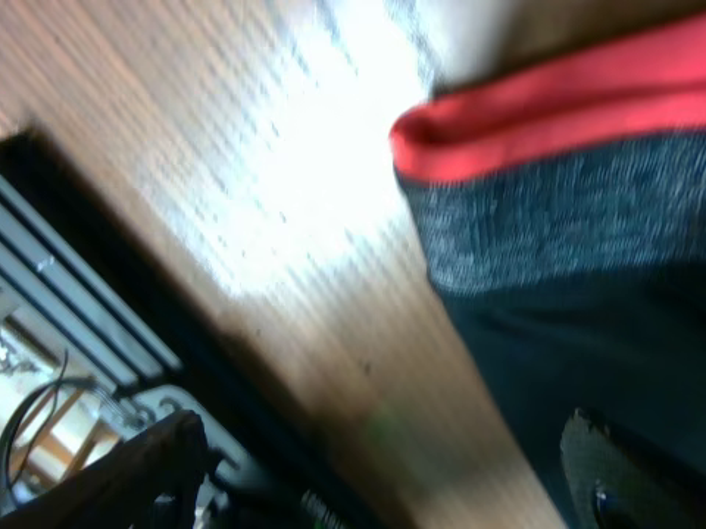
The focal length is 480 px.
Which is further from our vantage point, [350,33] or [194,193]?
[194,193]

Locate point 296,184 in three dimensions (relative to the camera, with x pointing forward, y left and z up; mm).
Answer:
(153, 18, 25)

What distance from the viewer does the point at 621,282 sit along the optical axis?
0.131m

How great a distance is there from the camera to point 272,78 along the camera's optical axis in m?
0.135

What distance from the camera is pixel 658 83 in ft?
0.327

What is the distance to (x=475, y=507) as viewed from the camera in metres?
0.221

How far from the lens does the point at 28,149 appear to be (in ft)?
0.594

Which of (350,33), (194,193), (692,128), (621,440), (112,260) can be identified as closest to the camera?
(621,440)

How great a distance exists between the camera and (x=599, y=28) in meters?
0.101

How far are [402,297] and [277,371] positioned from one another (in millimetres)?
78

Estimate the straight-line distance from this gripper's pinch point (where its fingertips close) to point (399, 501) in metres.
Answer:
0.171

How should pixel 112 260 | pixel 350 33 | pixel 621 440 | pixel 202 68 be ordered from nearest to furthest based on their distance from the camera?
1. pixel 621 440
2. pixel 350 33
3. pixel 202 68
4. pixel 112 260

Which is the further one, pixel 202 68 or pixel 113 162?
pixel 113 162

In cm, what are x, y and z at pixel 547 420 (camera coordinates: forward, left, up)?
(17.3, -7.3, -5.8)

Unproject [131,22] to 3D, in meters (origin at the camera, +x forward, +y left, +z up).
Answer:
(0.141, 0.063, 0.069)

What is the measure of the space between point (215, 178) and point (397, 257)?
2.61 inches

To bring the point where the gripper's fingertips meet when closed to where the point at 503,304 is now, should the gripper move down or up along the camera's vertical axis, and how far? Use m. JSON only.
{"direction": "up", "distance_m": 0.021}

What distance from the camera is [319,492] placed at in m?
0.226

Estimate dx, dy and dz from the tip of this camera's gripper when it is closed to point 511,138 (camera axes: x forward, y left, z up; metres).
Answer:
(0.018, -0.033, 0.064)

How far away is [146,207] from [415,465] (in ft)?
0.520

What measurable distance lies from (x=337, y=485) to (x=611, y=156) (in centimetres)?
20.1

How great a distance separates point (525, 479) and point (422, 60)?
0.565ft

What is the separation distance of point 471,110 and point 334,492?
7.64 inches

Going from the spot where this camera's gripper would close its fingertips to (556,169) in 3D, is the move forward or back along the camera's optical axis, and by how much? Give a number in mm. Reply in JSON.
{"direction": "forward", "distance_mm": 18}

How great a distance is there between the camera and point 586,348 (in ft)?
0.482

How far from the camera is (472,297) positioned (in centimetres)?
14.7

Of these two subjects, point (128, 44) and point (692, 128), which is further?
point (128, 44)
